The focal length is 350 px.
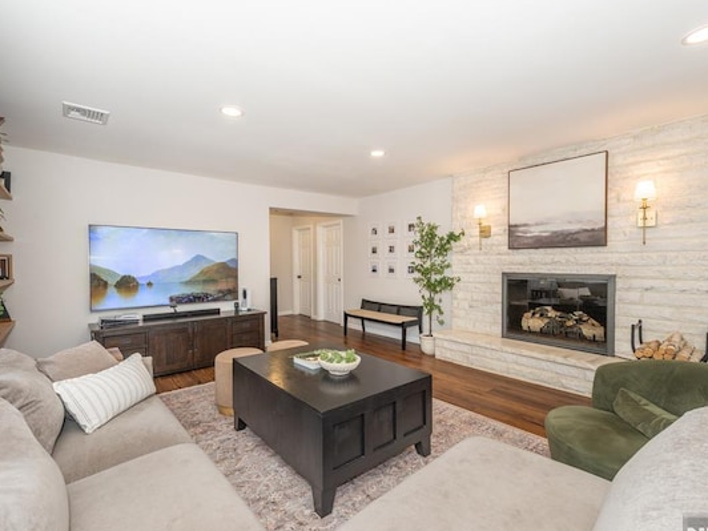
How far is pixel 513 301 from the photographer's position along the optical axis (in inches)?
170

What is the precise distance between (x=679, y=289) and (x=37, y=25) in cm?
483

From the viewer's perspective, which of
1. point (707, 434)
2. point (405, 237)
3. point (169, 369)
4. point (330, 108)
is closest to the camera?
point (707, 434)

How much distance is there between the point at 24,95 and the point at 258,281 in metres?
3.26

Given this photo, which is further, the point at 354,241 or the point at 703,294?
the point at 354,241

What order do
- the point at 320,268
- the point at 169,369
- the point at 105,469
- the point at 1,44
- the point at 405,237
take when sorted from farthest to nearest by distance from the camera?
the point at 320,268 → the point at 405,237 → the point at 169,369 → the point at 1,44 → the point at 105,469

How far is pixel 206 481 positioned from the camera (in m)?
1.33

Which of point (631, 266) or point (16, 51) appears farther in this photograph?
point (631, 266)

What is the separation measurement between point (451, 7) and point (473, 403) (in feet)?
9.66

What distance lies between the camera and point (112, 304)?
392 cm

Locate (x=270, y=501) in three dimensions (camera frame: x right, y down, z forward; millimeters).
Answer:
(-455, 1281, 1861)

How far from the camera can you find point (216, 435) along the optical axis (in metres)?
2.51

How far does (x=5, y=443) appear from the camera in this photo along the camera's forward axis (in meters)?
1.04

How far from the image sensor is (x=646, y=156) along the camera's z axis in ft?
10.9

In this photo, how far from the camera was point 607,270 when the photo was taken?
3574mm

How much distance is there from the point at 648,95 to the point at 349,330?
5010mm

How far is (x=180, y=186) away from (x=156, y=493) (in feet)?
13.1

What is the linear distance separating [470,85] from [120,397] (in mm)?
2868

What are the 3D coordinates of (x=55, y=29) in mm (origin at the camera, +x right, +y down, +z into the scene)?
(-1466, -1153, 1666)

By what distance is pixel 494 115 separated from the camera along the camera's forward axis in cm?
283

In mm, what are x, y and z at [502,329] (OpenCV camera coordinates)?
(1823, 790, 4357)

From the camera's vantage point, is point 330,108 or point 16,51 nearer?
point 16,51

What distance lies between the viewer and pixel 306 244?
7995 mm
